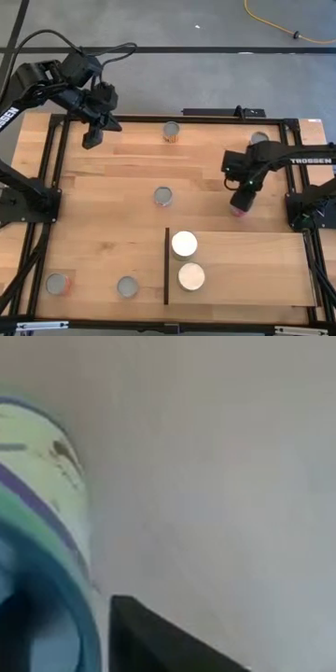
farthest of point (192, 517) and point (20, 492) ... point (192, 517)
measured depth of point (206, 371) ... 0.168 meters
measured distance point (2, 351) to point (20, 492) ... 0.071 meters
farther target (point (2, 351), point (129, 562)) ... point (129, 562)
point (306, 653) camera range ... 0.208 meters
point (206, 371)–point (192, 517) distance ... 0.043 meters
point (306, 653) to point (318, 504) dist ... 0.053 meters
